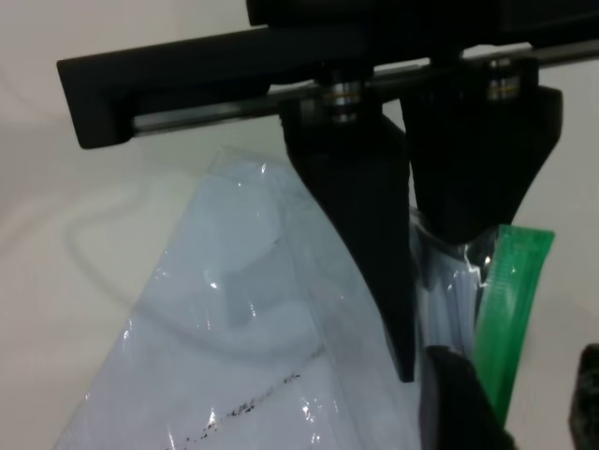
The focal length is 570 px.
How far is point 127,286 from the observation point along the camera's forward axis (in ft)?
0.994

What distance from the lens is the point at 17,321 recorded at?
30.0cm

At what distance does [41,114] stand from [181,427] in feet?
0.717

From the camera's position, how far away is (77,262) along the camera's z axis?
1.028 feet

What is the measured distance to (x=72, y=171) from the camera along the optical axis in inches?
13.45

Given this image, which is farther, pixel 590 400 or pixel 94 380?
pixel 94 380

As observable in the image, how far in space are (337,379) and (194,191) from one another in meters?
0.133

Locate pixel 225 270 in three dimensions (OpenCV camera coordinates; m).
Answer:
(-0.037, 0.022, 0.302)

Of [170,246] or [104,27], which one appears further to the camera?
[104,27]

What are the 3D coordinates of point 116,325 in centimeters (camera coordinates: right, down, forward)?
(-9.1, 4.9, 29.3)

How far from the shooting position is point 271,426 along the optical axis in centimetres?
26.7

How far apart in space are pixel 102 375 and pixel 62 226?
9.3cm

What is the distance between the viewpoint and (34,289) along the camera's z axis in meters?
0.307

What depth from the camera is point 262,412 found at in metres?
0.270

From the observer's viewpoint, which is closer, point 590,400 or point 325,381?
point 590,400

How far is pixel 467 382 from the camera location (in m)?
0.106

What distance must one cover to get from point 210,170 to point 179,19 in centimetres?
12.5
